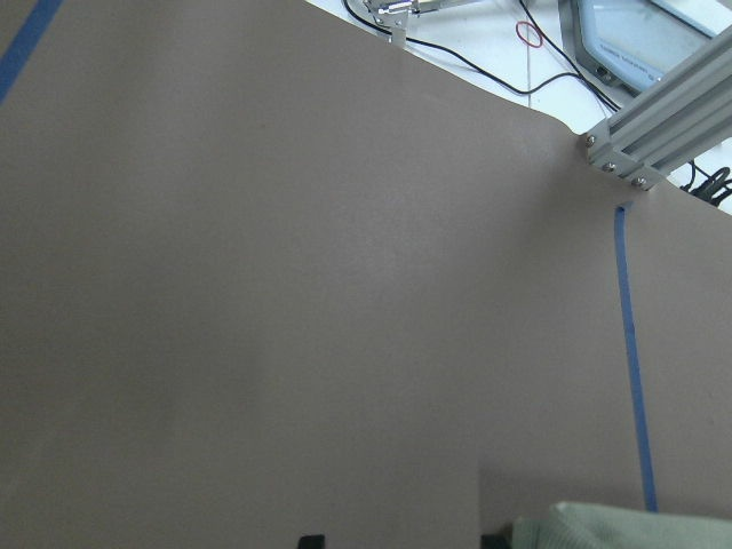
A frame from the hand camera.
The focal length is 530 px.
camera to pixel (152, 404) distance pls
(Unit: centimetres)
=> Looks like 22.5 centimetres.
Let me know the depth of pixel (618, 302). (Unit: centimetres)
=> 37.9 centimetres or so.
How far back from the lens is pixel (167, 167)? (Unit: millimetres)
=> Estimated at 269 millimetres.
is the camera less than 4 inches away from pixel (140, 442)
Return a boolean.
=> False
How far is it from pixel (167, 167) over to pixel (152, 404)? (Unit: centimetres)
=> Somewhere around 11.8 centimetres.
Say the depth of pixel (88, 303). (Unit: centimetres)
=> 22.9 centimetres.
